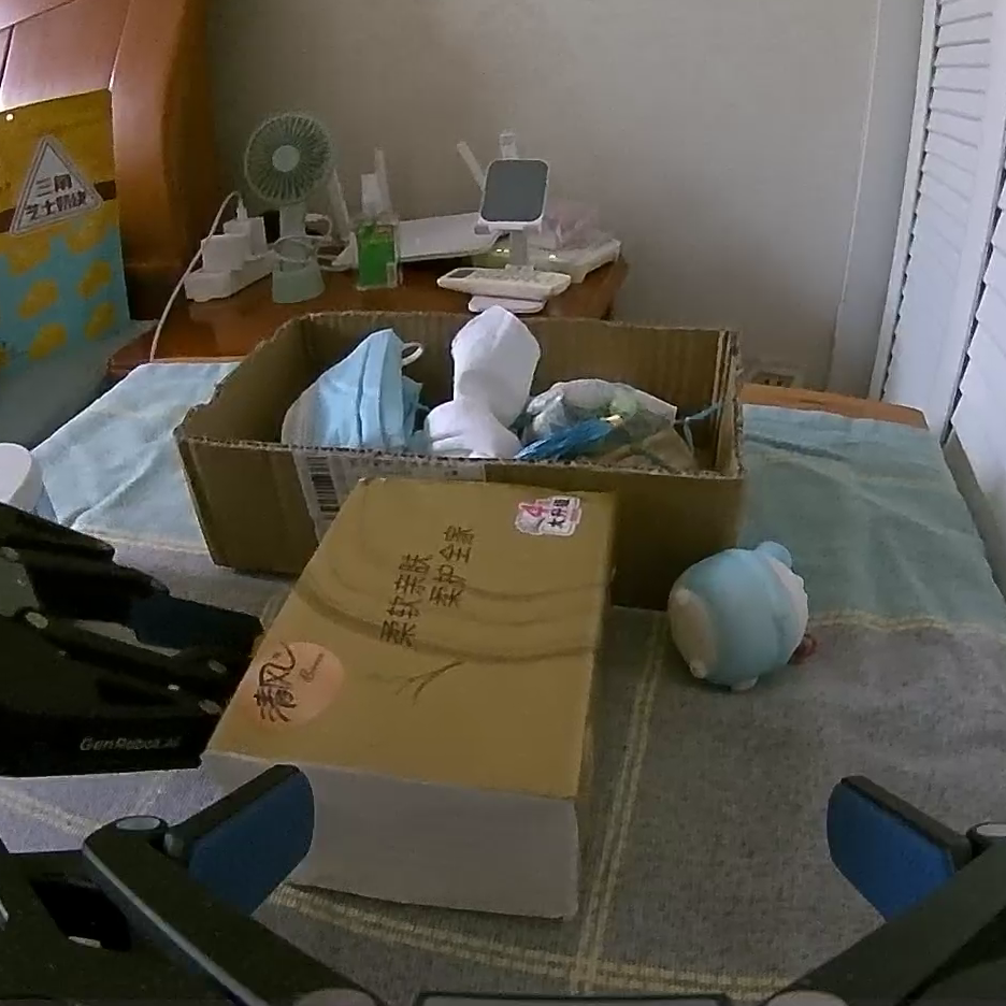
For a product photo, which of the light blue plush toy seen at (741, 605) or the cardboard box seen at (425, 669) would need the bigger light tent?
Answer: the cardboard box
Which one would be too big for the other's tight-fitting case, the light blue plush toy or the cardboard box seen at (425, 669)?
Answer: the cardboard box
